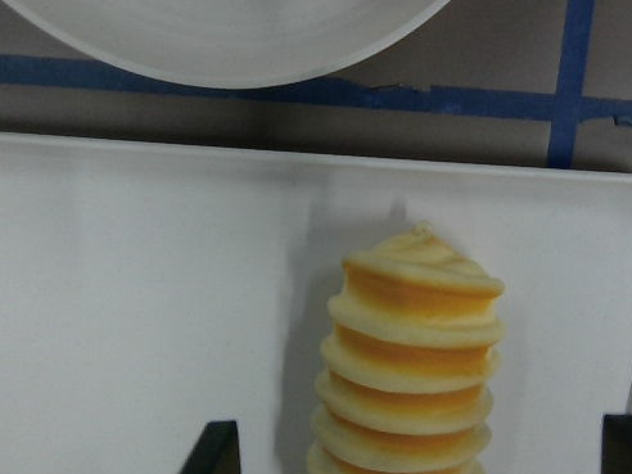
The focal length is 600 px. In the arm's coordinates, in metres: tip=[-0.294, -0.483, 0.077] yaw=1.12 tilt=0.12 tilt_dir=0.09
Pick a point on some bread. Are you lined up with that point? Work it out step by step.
Bread: at (409, 370)
Spot straight below the gripper: (402, 370)
Gap right in the picture ≈ 0.003 m
Gap up in the picture ≈ -0.001 m
Picture right, in the arm's axes = (cos(yaw), sin(yaw)) = (cos(1.12), sin(1.12)) = (0.436, 0.900)
Picture up, in the arm's axes = (-sin(yaw), cos(yaw)) = (-0.900, 0.436)
Move = gap right * picture right + gap up * picture up = 0.003 * (0.436, 0.900) + (-0.001) * (-0.900, 0.436) = (0.002, 0.002) m
New position = tip + move = (-0.294, -0.483) + (0.002, 0.002) = (-0.292, -0.481) m
Distance to move = sqrt(0.002^2 + 0.002^2) = 0.003 m
Lined up (within 0.02 m)? 0.003 < 0.02, so yes
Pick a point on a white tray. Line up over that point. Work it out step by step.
White tray: at (113, 332)
Spot straight below the gripper: (402, 370)
Gap right in the picture ≈ -0.108 m
Gap up in the picture ≈ 0.000 m
Picture right, in the arm's axes = (cos(yaw), sin(yaw)) = (cos(1.12), sin(1.12)) = (0.436, 0.900)
Picture up, in the arm's axes = (-sin(yaw), cos(yaw)) = (-0.900, 0.436)
Move = gap right * picture right + gap up * picture up = -0.108 * (0.436, 0.900) + 0.000 * (-0.900, 0.436) = (-0.047, -0.097) m
New position = tip + move = (-0.294, -0.483) + (-0.047, -0.097) = (-0.341, -0.580) m
Distance to move = sqrt((-0.047)^2 + (-0.097)^2) = 0.108 m
Lined up before the move (within 0.02 m)? 0.108 >= 0.02, so no
